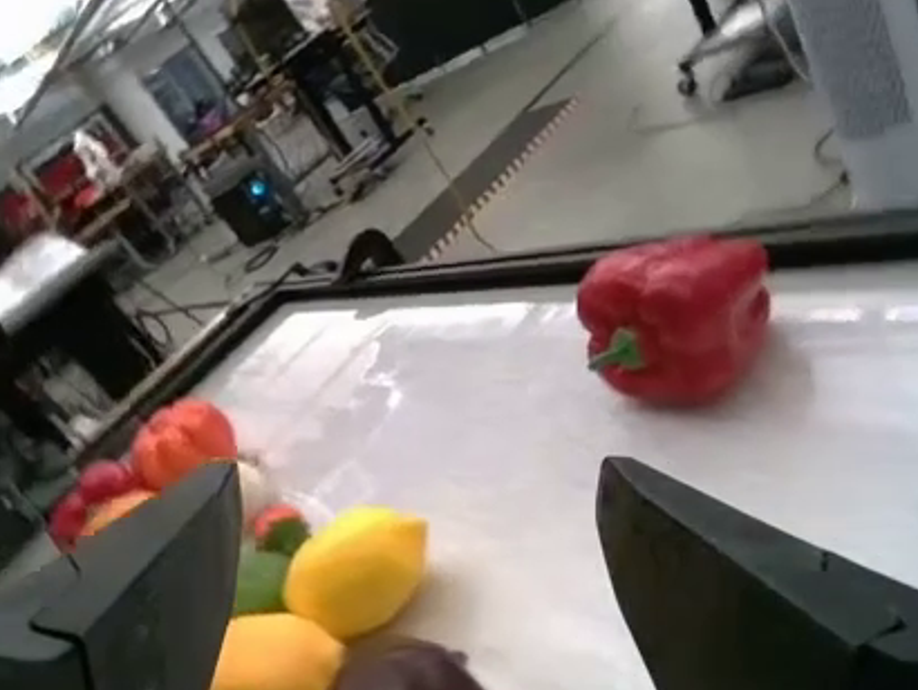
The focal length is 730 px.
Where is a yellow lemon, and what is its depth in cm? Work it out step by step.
Location: (357, 565)
Edges: (310, 538), (410, 596)
Size in the image = sqrt((410 - 310)^2 + (596 - 538)^2) = 116 px
Real size: about 5.3 cm
Distance = focal length * real size / size in the image = 730 * 5.3 / 116 = 33.4 cm
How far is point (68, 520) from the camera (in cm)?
51.7
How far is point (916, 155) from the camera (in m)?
1.393
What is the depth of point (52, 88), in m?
4.909
